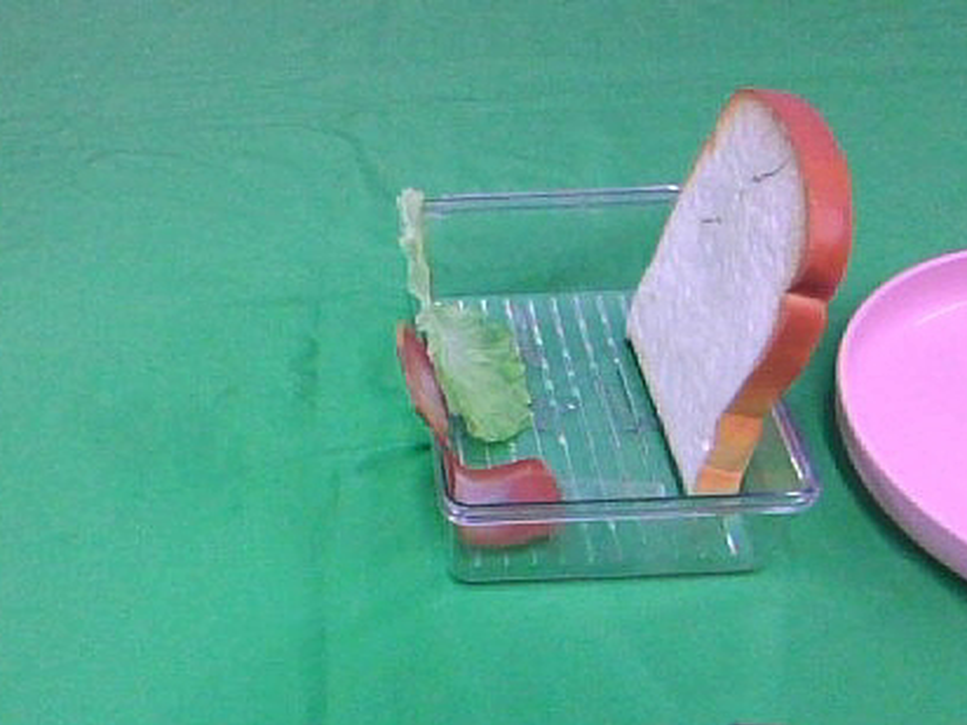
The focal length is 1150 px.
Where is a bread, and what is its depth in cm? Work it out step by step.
Location: (740, 282)
Edge pixels: (669, 446), (819, 112)
Size in pixels = sqrt((819 - 669)**2 + (446 - 112)**2) = 366 px
Physical size ~ 13.7 cm
Depth = focal length * physical size / size in pixels = 1150 * 13.7 / 366 = 43.0 cm
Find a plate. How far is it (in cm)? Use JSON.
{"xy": [963, 364], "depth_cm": 50.8}
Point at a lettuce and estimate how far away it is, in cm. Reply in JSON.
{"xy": [472, 350], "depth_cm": 50.2}
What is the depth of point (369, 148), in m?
0.639
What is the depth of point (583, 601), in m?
0.437
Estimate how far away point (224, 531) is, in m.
0.462
